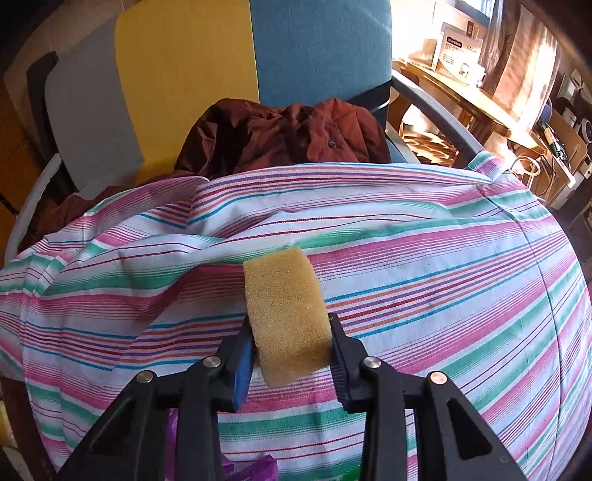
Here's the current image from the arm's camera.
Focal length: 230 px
Which has the lower depth value, the yellow sponge near (x=286, y=318) or the dark red garment near (x=288, y=137)?
Answer:
the yellow sponge
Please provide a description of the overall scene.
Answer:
A black two-fingered gripper is positioned around a yellowish, porous block above a cloth with multicoloured stripes. Behind the cloth stands a chair with grey, yellow and blue sections on its back, with a dark reddish-brown garment in front of it. A wooden table holding a white box is visible in the brighter background at the upper right.
Teleop here, how wide is the yellow sponge near (x=286, y=318) so I can set the jaws (millimetres)? Roughly is fine.
Answer:
35 mm
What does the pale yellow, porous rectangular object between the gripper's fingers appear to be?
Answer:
A sponge.
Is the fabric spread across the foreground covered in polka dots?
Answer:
No, it is striped.
